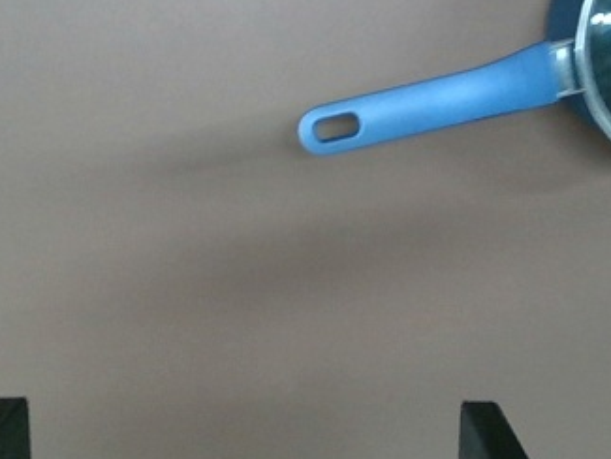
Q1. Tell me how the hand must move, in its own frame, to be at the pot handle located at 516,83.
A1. 14.2cm right / 7.2cm up / 27.7cm forward.

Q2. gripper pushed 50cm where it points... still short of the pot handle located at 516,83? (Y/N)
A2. N.

